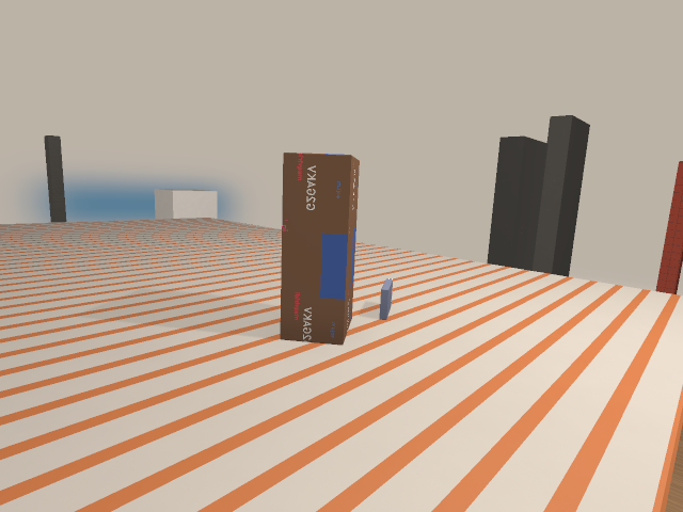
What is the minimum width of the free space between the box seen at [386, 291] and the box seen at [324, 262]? 3.4 cm
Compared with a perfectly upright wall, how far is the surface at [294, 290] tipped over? 0 deg
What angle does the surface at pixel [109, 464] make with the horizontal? 0 deg
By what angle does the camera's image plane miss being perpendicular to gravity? 80 deg
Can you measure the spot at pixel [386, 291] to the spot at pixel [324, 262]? 12.3 cm
